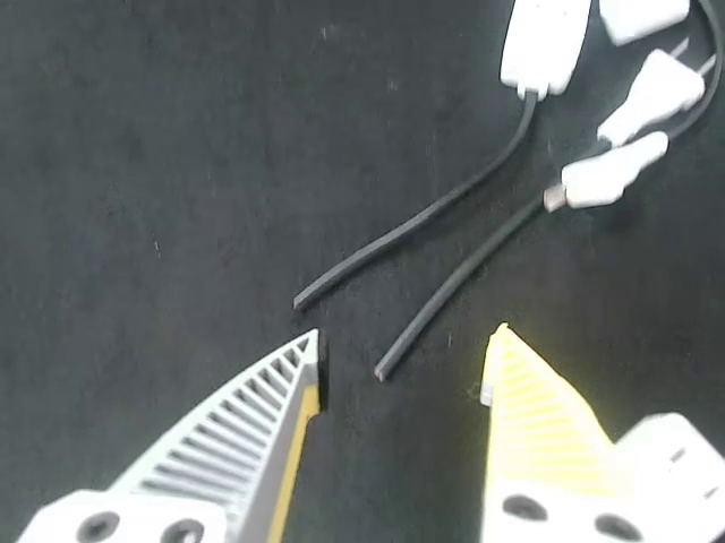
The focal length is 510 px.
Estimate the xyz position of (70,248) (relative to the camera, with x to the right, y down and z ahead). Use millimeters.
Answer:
(-113, -7, 210)

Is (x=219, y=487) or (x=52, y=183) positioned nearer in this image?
(x=219, y=487)

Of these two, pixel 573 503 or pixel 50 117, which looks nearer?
pixel 573 503

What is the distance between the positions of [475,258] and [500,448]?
0.100 meters

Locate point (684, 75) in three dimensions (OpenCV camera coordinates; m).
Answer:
(0.129, -0.073, 0.199)

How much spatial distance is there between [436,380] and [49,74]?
22.6cm

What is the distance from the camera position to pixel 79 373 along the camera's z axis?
0.191 m

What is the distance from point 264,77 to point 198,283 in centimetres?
9.9

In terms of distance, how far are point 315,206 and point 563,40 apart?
0.391 feet

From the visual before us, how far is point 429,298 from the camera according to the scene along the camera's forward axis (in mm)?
189

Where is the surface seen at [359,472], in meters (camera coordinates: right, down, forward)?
(0.003, 0.068, 0.169)

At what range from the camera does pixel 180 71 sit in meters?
0.237

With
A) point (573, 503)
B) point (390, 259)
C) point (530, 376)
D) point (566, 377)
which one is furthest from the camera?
point (390, 259)

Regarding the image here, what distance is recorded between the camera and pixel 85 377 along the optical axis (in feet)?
0.623

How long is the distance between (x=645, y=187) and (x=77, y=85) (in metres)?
0.249

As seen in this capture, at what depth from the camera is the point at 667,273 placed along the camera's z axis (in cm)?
18.4

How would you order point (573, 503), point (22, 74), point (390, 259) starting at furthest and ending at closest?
point (22, 74) > point (390, 259) > point (573, 503)

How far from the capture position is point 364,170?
0.210m

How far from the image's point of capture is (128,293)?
200 mm

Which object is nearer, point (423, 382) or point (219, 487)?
point (219, 487)

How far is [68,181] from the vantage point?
22.2 centimetres

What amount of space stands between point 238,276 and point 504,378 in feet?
0.371

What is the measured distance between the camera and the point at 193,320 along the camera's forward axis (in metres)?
0.194
